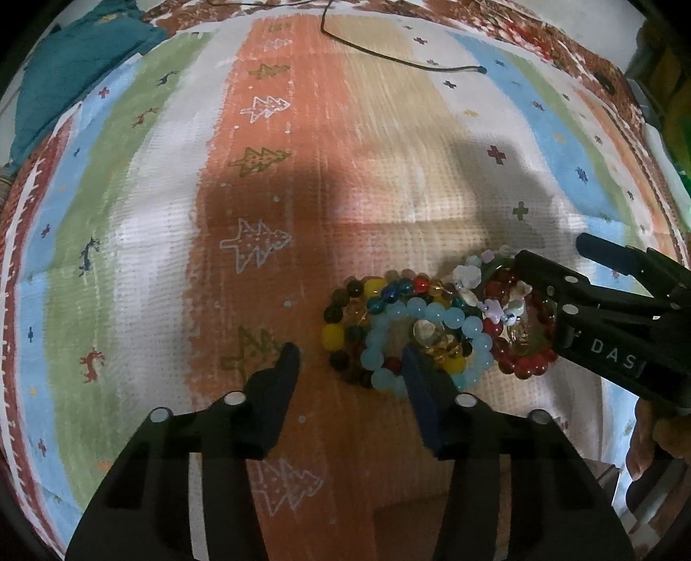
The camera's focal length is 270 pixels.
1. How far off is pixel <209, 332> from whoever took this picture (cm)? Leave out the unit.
12.7
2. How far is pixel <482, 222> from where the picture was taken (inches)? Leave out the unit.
6.5
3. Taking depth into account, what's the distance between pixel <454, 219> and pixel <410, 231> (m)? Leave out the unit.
0.034
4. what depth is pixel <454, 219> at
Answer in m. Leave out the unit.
0.163
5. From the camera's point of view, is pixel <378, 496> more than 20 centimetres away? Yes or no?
No.
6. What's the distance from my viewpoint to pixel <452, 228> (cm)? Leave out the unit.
16.2
